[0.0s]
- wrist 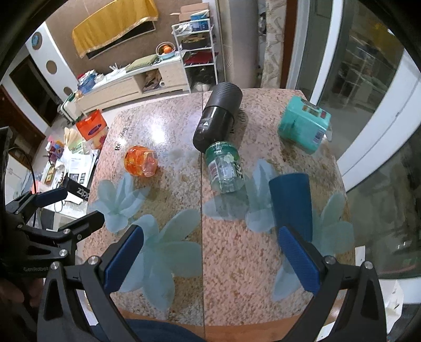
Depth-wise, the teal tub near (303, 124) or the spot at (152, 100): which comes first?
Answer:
the teal tub near (303, 124)
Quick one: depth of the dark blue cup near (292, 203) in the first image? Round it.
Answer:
approx. 0.22 m
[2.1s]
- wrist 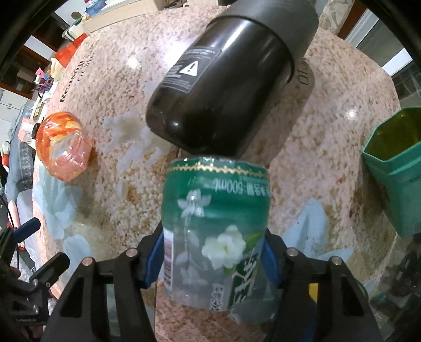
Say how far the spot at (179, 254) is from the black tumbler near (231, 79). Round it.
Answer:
approx. 0.08 m
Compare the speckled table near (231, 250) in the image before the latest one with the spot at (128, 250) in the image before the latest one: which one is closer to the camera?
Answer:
the spot at (128, 250) in the image before the latest one
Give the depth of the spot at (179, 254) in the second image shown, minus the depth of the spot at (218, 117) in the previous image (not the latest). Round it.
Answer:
-0.23 m
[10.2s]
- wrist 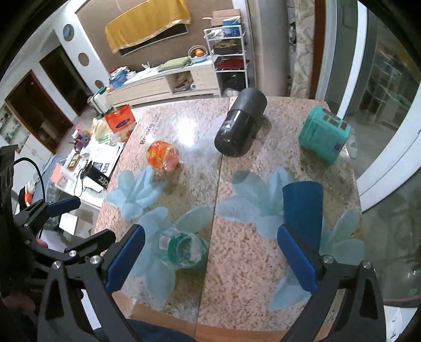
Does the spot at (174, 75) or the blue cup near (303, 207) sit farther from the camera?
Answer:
the spot at (174, 75)
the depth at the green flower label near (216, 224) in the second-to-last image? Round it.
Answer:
approx. 0.06 m
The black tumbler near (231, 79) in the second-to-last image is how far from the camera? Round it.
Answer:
approx. 0.06 m
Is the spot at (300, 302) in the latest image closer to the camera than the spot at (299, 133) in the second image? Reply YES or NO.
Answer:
NO
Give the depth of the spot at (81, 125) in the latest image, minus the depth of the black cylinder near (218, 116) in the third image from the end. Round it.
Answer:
2.15 m
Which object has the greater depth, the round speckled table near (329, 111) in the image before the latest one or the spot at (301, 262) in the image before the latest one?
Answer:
the round speckled table near (329, 111) in the image before the latest one
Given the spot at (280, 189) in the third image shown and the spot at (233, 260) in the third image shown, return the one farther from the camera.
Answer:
the spot at (280, 189) in the third image shown
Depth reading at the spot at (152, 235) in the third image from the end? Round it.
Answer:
approx. 0.29 m
